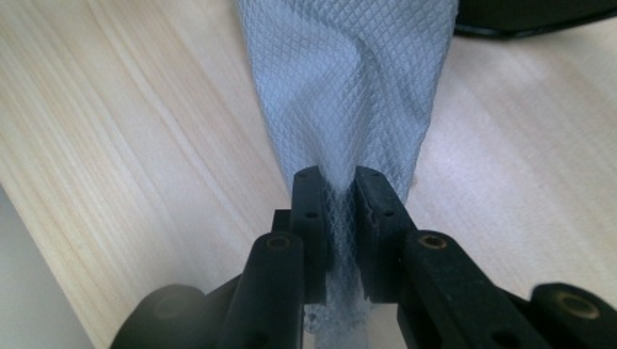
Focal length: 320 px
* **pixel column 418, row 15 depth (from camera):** 9.4cm
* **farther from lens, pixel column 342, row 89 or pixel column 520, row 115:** Pixel column 520, row 115
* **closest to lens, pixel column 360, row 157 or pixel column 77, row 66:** Pixel column 360, row 157
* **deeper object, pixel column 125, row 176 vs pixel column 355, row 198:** Pixel column 125, row 176
